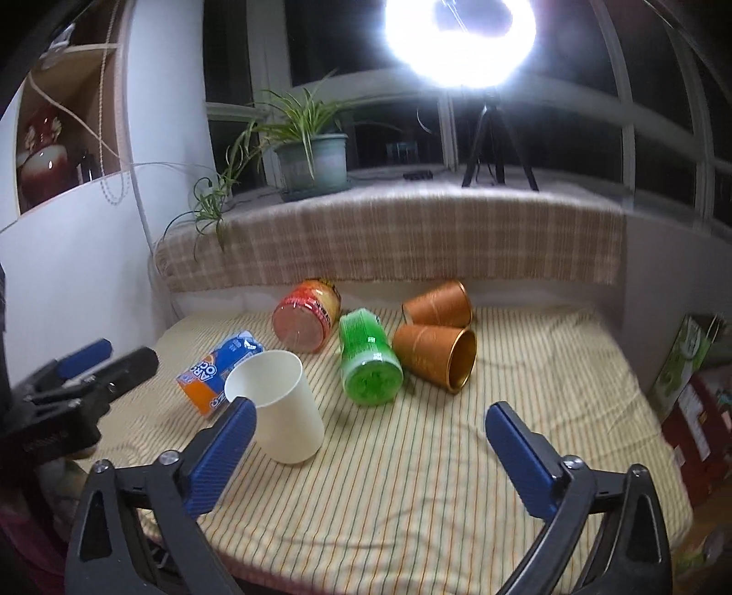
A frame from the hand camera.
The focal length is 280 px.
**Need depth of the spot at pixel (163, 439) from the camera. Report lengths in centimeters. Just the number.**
28.1

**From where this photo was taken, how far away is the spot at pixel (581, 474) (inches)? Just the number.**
2.1

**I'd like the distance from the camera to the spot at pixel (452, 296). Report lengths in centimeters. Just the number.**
38.8

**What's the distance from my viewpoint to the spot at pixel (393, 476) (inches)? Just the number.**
9.2

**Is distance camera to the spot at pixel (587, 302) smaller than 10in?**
no

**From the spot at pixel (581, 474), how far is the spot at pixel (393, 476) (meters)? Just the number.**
0.214

